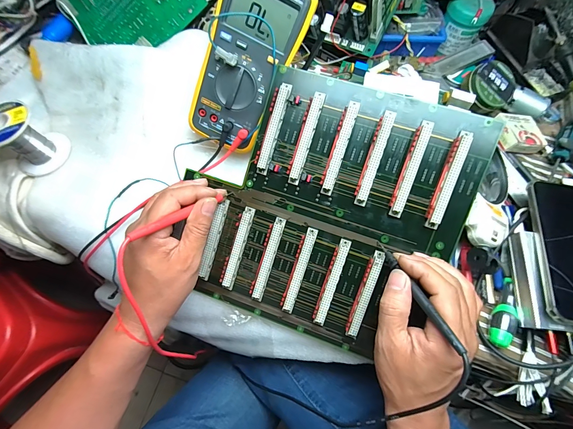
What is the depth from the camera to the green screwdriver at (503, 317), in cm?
33.3
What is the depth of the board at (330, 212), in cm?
30.2
